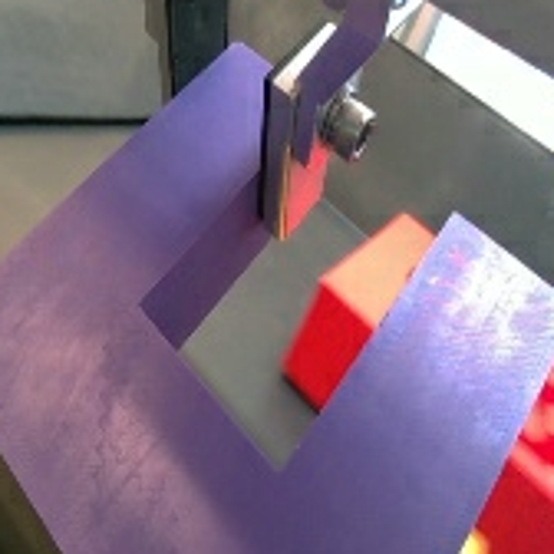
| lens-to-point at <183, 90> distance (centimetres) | 13.4 |
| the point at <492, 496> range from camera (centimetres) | 27.2 |
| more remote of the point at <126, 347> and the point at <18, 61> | point at <18, 61> |
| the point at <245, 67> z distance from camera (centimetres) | 14.0 |
